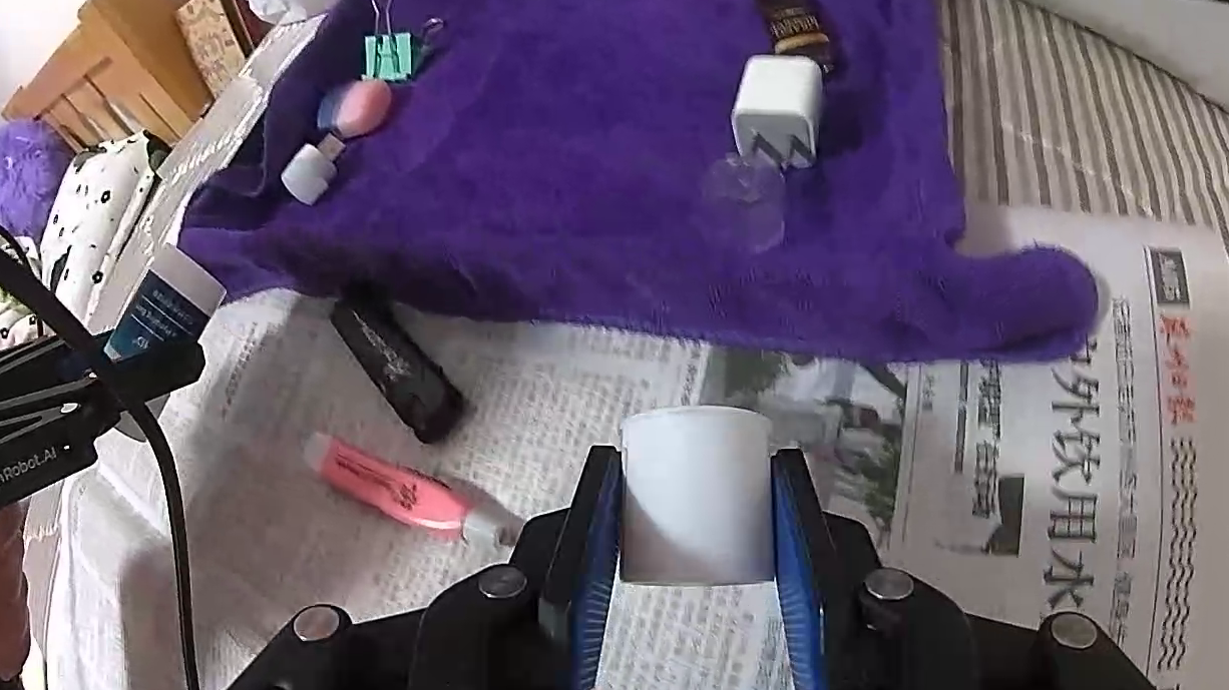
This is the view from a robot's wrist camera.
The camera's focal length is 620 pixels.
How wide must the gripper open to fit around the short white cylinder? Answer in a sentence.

The real-world width of the short white cylinder is close to 2.6 cm.

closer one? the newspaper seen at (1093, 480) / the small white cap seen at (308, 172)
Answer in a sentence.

Comparing how far the newspaper seen at (1093, 480) and the small white cap seen at (308, 172) are from the camera, the nearer is the newspaper.

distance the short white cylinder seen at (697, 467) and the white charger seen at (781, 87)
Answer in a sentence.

Between the short white cylinder seen at (697, 467) and the white charger seen at (781, 87), the distance is 14.0 cm.

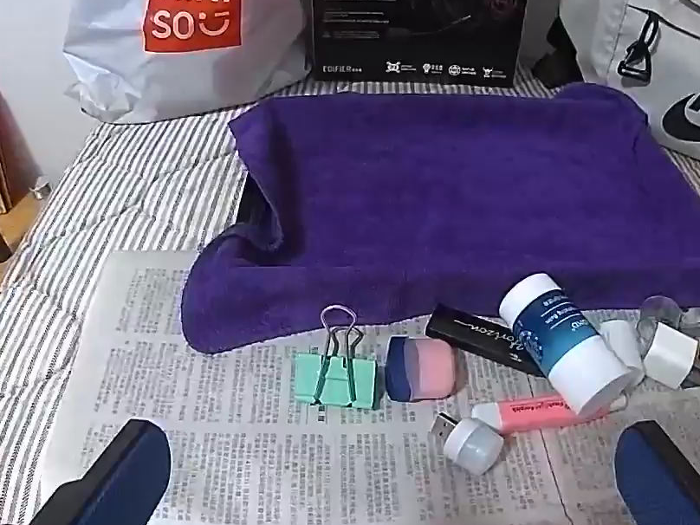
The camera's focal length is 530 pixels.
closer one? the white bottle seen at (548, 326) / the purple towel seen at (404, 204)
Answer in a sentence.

Comparing how far the white bottle seen at (548, 326) and the purple towel seen at (404, 204) are from the camera, the nearer is the white bottle.

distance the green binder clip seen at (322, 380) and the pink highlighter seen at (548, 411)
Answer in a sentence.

Between the green binder clip seen at (322, 380) and the pink highlighter seen at (548, 411), the distance is 12.0 cm.

